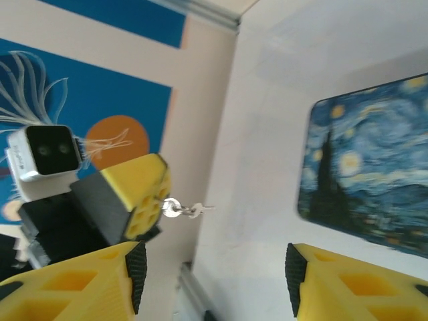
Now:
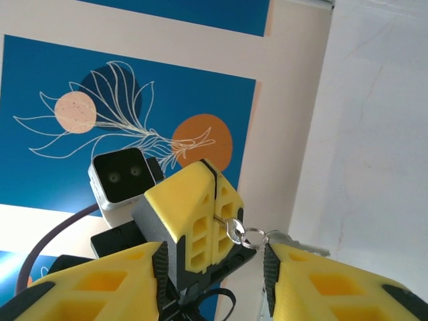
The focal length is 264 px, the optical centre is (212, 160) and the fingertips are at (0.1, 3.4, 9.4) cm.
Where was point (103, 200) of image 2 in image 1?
[28, 170]
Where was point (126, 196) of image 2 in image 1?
[54, 171]
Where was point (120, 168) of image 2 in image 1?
[49, 143]
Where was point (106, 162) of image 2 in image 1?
[36, 134]
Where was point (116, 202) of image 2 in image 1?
[43, 175]
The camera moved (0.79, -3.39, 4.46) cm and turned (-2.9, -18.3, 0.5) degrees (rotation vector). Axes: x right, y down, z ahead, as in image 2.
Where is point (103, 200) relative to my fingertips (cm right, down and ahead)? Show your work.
Same point in image 1: (28, 170)
Lens distortion: small
Without the rotation = (28, 170) rotated by (2.9, 18.3, -0.5) degrees = (134, 157)
Parallax in y = 157 − 200 = -43 px
Pixels from centre = 157 − 160 = -3 px
Depth = (focal length × move down − pixels from centre × move ahead) ÷ parallax = (264 × (-3.39) − (-3) × 4.46) ÷ (-43) = (-894.96 − (-13.38)) ÷ (-43) = -881.58 ÷ (-43) = 20.5 cm
Right of the camera = (x − centre x) × depth ÷ focal length = (103 − 212) × 20.5 ÷ 264 = -8.5 cm
Down from the camera = (y − centre y) × depth ÷ focal length = (200 − 160) × 20.5 ÷ 264 = 3.1 cm
Offset = (right, down, depth) − fingertips = (-8.5, 3.1, 20.5) − (0.1, 3.4, 9.4) = (-8.6, -0.3, 11.1) cm
If I closed now, would that point be between the fingertips? no
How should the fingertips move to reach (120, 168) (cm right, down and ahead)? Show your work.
Same point in image 1: (49, 143)
Lens distortion: small
Without the rotation = (49, 143) rotated by (2.9, 18.3, -0.5) degrees = (149, 133)
Parallax in y = 133 − 168 = -35 px
Pixels from centre = 133 − 160 = -27 px
Depth = (focal length × move down − pixels from centre × move ahead) ÷ parallax = (264 × (-3.39) − (-27) × 4.46) ÷ (-35) = (-894.96 − (-120.42)) ÷ (-35) = -774.54 ÷ (-35) = 22.1 cm
Right of the camera = (x − centre x) × depth ÷ focal length = (120 − 212) × 22.1 ÷ 264 = -7.7 cm
Down from the camera = (y − centre y) × depth ÷ focal length = (168 − 160) × 22.1 ÷ 264 = 0.7 cm
Offset = (right, down, depth) − fingertips = (-7.7, 0.7, 22.1) − (0.1, 3.4, 9.4) = (-7.8, -2.7, 12.7) cm
If I closed now, would that point be between the fingertips? no
